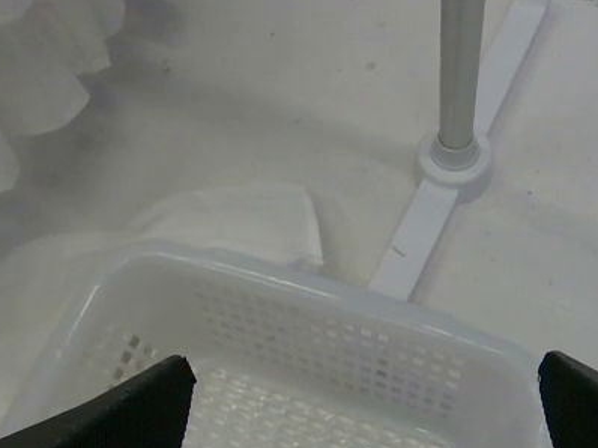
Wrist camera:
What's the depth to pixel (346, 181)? approximately 18.4 in
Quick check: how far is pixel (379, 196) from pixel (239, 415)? approximately 7.5 in
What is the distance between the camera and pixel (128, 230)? approximately 15.6 in
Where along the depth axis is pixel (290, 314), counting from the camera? approximately 13.1 in
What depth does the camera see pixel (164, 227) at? approximately 15.4 in
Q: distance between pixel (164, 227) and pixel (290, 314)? approximately 4.3 in
